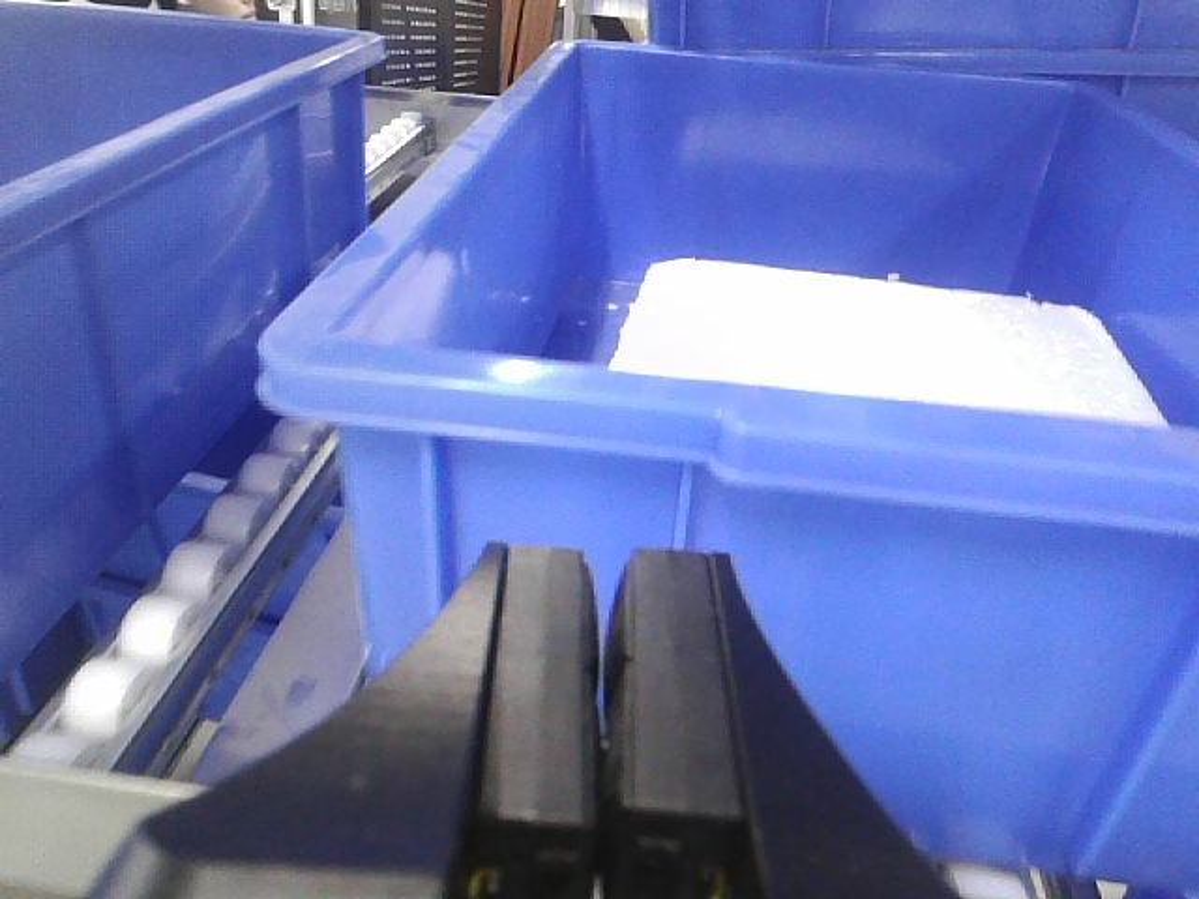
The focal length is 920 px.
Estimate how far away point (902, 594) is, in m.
0.239
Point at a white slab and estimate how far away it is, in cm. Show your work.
Pixel: (881, 338)
Edge pixels: (627, 311), (1129, 362)
Apparent span = √((1129 - 627)² + (362 - 311)²) = 505 px
True span ≈ 23.5 cm
Distance = focal length · true span / apparent span = 920 · 23.5 / 505 = 42.8 cm
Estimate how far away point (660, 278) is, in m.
0.514
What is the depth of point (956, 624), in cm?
24.2
